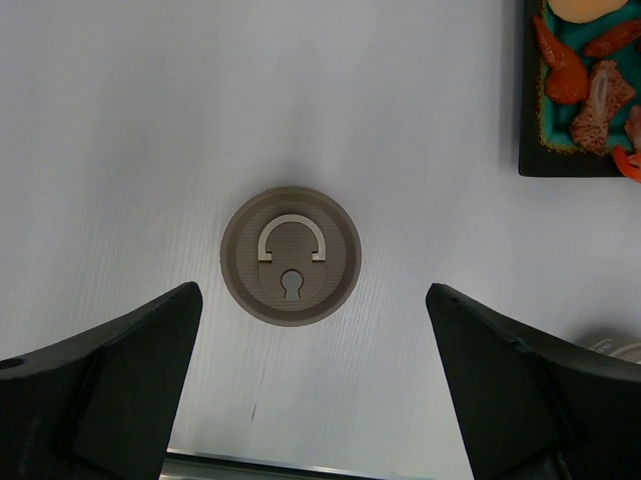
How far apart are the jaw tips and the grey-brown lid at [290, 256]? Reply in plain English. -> From the end effector fingertips to the grey-brown lid at [290, 256] it is 6.8 inches.
